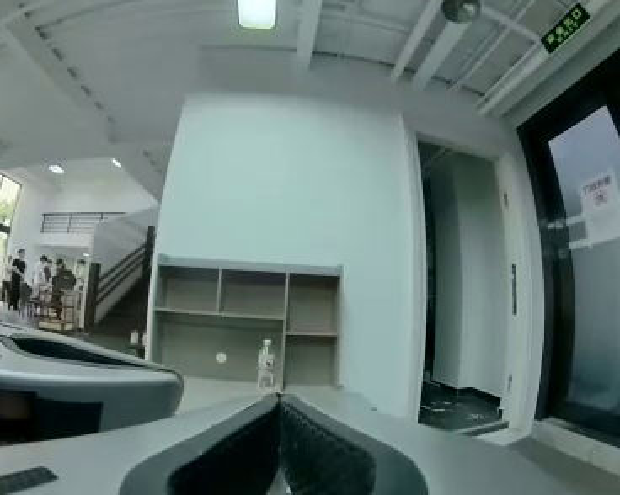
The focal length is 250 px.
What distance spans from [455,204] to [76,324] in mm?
5647

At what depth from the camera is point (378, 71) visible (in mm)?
1773

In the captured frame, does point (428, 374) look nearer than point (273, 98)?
No

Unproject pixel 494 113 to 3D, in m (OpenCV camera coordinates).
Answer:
(1.628, -1.202, 1.892)

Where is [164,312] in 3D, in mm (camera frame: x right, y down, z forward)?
(-684, 297, 1043)

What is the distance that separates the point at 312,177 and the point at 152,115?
1.80m

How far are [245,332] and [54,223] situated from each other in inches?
179.27

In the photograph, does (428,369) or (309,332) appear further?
(428,369)

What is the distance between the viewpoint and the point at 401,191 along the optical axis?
1513 millimetres

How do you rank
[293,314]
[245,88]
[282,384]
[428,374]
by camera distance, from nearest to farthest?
[282,384] < [293,314] < [245,88] < [428,374]

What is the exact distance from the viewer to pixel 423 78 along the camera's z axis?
5.713ft

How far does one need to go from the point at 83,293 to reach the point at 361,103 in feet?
15.36

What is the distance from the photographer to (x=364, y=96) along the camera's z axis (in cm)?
167.3

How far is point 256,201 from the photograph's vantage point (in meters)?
1.34

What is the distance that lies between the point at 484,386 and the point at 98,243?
5631mm

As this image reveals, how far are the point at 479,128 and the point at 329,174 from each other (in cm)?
143.8

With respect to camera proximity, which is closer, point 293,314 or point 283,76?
point 293,314

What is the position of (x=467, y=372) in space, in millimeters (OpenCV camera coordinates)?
(1546, 1161, 2074)

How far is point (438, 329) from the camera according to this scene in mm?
2544

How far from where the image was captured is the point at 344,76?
1699mm

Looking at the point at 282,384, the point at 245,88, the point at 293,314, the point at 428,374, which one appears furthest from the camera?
the point at 428,374

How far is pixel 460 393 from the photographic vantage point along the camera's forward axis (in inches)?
81.20

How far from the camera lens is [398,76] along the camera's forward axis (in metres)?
1.75
